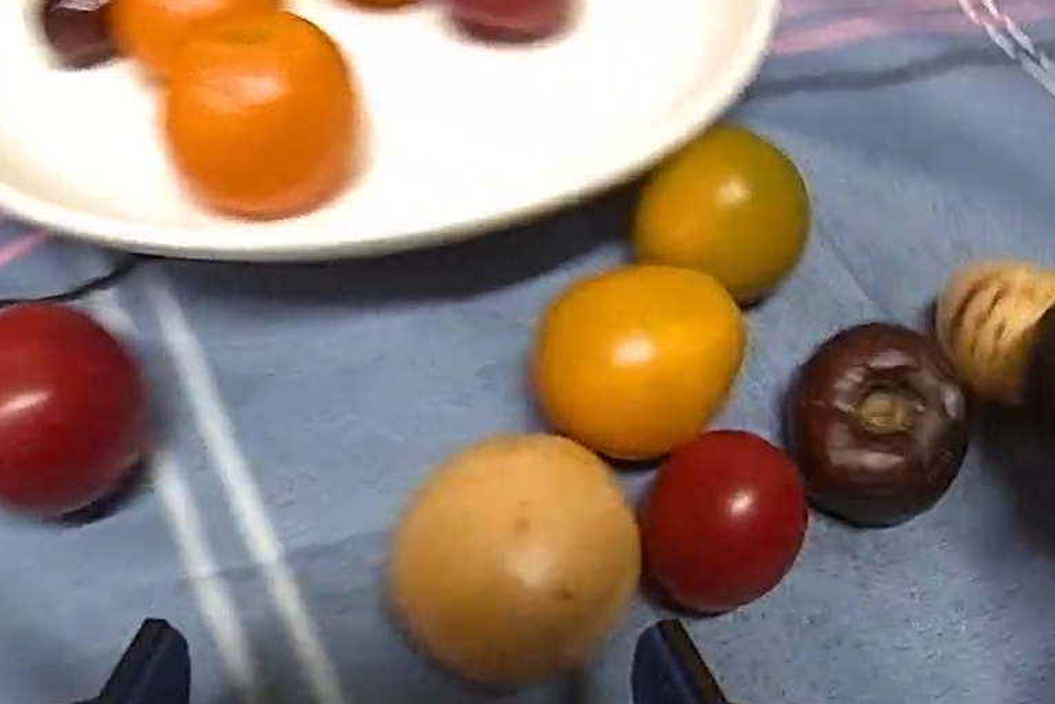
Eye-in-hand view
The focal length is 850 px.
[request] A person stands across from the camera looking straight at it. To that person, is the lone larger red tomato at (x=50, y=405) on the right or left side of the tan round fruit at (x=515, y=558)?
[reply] right
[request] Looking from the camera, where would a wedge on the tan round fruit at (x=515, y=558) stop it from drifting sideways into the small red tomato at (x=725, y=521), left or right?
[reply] right
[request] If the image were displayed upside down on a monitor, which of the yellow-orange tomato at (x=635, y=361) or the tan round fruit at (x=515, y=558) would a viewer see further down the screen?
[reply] the yellow-orange tomato
